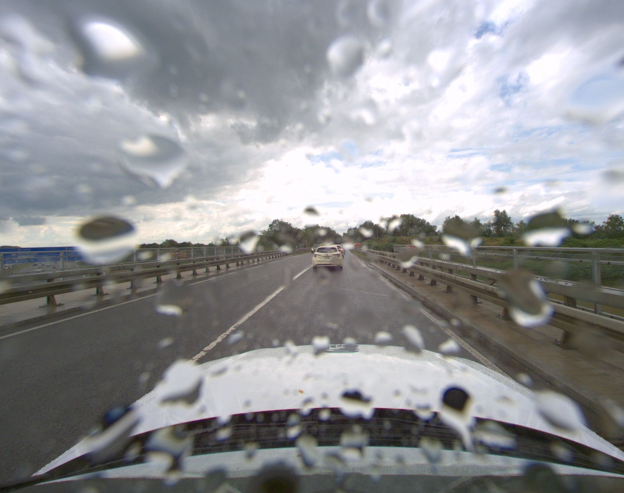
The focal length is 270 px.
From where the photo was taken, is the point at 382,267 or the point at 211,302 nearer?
the point at 211,302

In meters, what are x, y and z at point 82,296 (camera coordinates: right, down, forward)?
(-6.66, 1.43, 8.64)

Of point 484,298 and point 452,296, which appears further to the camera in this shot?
point 452,296

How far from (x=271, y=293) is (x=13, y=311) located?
5.81m

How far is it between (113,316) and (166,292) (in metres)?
2.96

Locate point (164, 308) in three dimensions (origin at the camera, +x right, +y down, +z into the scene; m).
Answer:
(-3.53, 1.46, 6.98)

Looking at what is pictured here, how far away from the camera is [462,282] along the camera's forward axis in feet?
20.1

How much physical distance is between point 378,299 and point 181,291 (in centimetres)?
633

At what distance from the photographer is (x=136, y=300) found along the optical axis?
799 centimetres

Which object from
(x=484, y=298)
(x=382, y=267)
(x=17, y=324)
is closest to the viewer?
(x=484, y=298)

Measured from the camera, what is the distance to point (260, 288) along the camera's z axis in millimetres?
9637

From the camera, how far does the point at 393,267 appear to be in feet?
50.1

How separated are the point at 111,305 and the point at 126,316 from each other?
1.90m

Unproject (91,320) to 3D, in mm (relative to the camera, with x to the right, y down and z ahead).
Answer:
(-4485, 1489, 6040)

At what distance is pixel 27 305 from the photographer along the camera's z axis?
24.5 ft

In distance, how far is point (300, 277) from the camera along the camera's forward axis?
12.4 meters

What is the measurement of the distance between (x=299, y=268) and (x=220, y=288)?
843 centimetres

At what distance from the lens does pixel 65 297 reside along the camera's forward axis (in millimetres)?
8336

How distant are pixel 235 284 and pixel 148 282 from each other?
11.5ft

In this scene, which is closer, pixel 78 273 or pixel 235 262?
pixel 78 273

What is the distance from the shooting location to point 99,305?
7.43m

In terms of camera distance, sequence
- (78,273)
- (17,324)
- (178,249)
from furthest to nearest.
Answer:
(178,249), (78,273), (17,324)

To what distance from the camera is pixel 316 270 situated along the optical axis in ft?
52.2
